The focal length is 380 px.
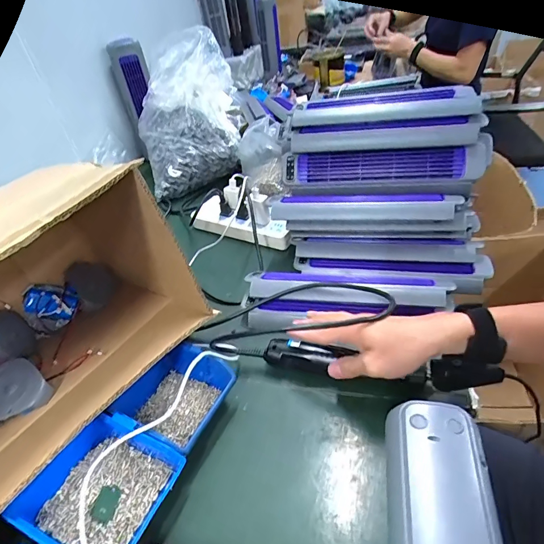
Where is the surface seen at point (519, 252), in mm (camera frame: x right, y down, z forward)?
(660, -52, 1006)

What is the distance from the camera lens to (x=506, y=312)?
373mm

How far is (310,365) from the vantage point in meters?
0.48

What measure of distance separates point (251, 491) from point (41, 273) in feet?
1.51

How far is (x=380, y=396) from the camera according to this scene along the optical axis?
1.507 ft

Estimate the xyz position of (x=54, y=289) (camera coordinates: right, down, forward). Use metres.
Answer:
(-0.348, 0.029, 0.602)

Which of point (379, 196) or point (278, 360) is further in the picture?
point (379, 196)

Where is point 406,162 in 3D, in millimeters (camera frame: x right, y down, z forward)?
(205, -167, 576)

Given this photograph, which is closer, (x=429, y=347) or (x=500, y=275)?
(x=429, y=347)

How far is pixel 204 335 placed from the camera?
0.57 m

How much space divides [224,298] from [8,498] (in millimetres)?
445

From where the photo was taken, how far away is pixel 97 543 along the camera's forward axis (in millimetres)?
363

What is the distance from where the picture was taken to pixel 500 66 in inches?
56.92

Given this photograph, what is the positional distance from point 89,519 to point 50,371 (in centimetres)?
22.0

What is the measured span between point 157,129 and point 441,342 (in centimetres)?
82.1

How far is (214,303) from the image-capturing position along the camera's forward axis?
0.62 meters

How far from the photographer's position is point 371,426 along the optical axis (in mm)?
438

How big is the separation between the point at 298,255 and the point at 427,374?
0.914ft

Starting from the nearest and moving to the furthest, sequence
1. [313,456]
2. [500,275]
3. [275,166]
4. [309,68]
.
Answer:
1. [313,456]
2. [275,166]
3. [500,275]
4. [309,68]

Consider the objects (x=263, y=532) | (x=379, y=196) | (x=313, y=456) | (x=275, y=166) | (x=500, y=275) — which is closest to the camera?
(x=263, y=532)

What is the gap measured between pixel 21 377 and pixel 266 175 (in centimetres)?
58.6

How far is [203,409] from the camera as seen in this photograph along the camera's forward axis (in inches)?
18.35

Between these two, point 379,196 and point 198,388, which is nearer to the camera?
point 198,388
